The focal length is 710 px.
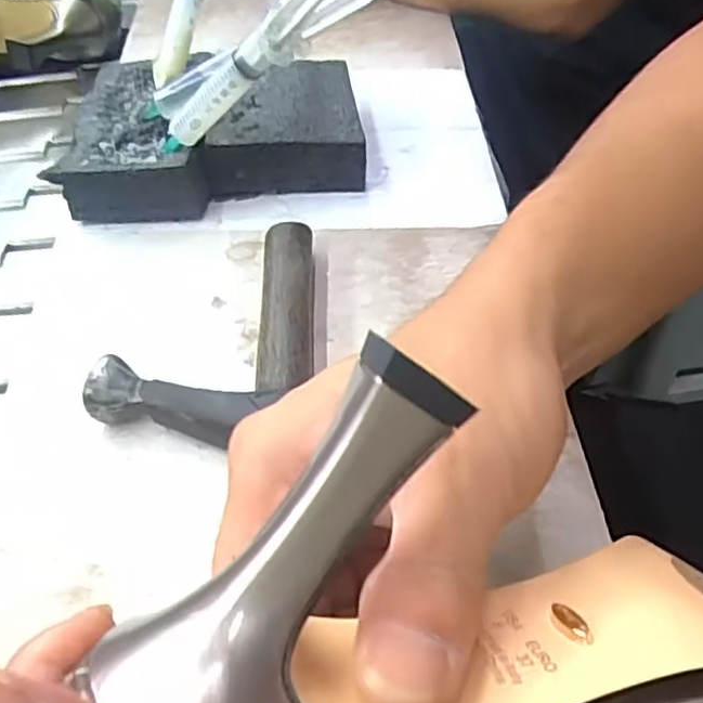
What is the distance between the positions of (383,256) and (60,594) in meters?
0.221

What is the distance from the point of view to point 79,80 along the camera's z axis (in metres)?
0.665

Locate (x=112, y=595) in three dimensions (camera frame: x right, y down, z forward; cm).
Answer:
(-8.8, 9.0, 25.6)

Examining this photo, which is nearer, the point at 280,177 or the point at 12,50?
the point at 280,177

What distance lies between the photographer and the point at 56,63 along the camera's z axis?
650 mm

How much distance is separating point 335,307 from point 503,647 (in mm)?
216

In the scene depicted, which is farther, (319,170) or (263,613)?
(319,170)

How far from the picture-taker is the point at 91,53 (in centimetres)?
65.3

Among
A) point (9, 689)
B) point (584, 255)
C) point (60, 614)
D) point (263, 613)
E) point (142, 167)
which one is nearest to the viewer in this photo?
point (9, 689)

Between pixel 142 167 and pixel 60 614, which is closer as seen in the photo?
pixel 60 614

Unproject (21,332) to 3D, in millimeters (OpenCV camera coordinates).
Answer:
(-203, -11, 435)

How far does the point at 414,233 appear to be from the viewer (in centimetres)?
38.4

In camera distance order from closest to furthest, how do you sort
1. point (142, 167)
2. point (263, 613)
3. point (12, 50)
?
point (263, 613) → point (142, 167) → point (12, 50)

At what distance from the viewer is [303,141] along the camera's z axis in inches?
15.59

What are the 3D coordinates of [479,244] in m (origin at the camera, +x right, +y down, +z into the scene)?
(0.066, -0.055, 0.378)

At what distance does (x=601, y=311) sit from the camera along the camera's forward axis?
0.773 feet

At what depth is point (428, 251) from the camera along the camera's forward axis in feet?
1.232

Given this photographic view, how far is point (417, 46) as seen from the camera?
528 mm

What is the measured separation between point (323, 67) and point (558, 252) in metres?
0.275

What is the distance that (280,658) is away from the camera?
0.435 feet

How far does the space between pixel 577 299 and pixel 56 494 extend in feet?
0.745

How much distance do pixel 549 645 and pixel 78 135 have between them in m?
0.371

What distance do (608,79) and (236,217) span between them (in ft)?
1.547
